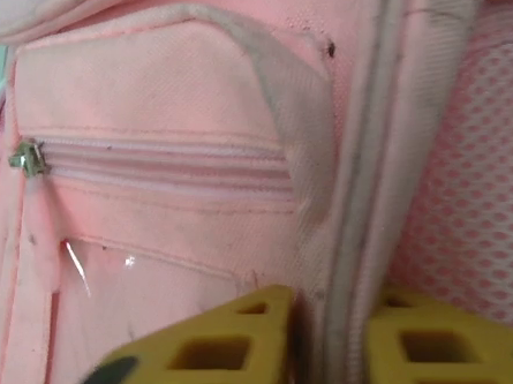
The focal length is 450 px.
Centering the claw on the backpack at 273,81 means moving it 0.01 m left and 0.04 m up.
